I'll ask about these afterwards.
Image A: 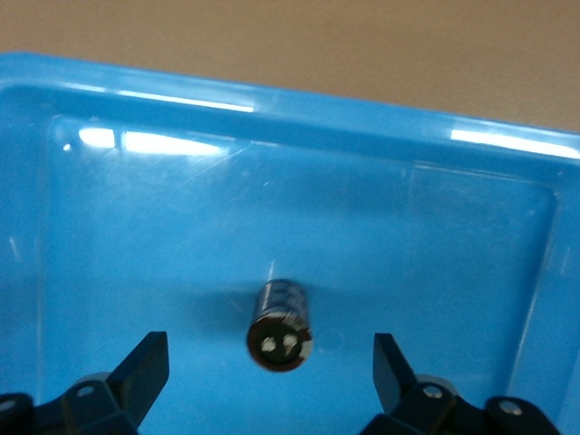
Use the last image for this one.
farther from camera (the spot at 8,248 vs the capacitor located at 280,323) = the spot at 8,248
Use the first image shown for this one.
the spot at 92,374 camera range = 20.7 cm
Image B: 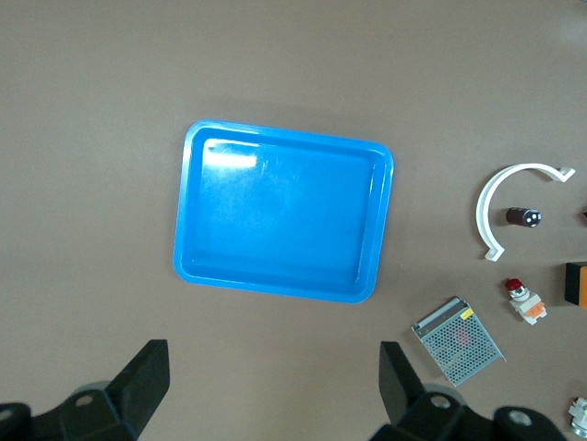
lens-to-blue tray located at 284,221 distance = 60.6 cm
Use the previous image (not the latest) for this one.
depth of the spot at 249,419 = 21.9 cm
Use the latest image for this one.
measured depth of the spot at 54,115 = 58.3 cm
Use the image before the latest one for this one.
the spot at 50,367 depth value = 21.2 cm
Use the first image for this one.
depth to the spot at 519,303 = 20.6 cm
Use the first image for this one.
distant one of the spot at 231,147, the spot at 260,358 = the spot at 231,147
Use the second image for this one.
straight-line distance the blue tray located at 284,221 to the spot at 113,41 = 39.9 cm
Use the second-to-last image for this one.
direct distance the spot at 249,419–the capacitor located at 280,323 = 10.1 cm
